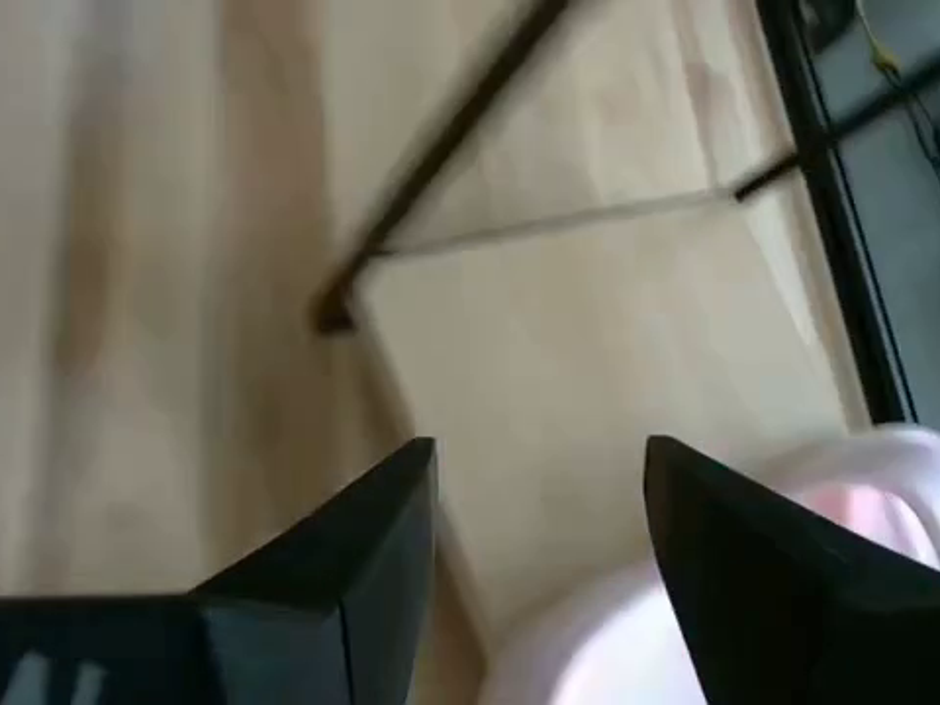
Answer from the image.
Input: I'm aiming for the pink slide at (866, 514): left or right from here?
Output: right
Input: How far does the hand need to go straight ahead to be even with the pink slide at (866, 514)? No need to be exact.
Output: 9 cm
